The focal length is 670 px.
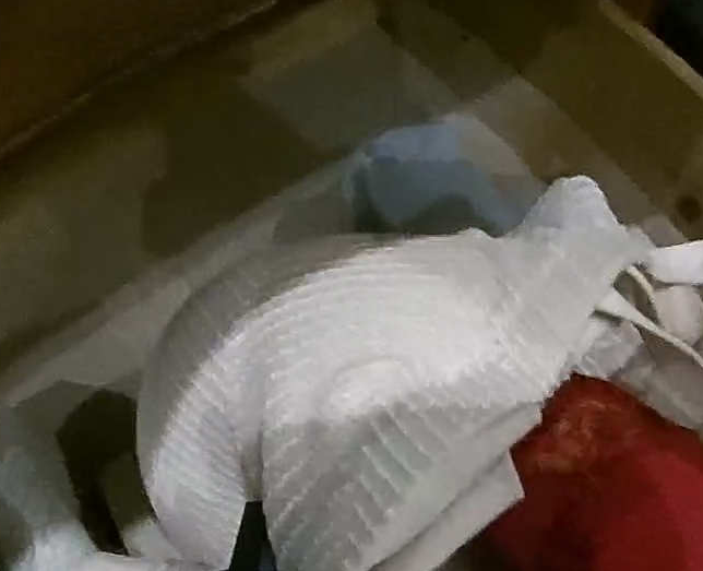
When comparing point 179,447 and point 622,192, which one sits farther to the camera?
point 622,192

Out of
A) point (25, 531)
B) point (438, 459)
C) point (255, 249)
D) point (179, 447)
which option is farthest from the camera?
point (255, 249)

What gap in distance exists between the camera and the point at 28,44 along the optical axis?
103mm

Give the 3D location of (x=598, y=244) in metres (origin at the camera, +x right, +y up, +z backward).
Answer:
(0.055, 0.010, -0.142)

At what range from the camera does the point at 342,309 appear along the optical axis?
0.413 feet

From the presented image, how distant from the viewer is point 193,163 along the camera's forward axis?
288 mm

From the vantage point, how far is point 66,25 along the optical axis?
10.6cm

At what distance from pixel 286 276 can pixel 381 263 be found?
0.019m

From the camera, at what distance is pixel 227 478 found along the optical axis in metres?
0.123

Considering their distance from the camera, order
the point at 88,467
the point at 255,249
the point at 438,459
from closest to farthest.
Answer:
the point at 438,459, the point at 88,467, the point at 255,249

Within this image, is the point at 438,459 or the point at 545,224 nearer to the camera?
the point at 438,459

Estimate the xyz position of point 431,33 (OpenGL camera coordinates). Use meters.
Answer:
(0.041, 0.128, -0.324)

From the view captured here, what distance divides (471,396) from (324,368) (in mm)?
27

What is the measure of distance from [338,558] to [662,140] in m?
0.232

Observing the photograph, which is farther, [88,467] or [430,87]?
[430,87]

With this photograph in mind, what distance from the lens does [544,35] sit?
0.281 m

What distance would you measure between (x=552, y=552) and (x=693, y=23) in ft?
0.811

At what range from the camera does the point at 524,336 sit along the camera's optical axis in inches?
4.93

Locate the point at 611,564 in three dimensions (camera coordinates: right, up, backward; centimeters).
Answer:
(6.2, -6.5, -14.1)

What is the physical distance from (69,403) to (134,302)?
0.157 ft

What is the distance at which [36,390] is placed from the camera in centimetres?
24.3

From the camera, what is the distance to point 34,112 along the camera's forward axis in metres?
0.117

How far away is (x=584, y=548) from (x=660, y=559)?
2.0 cm
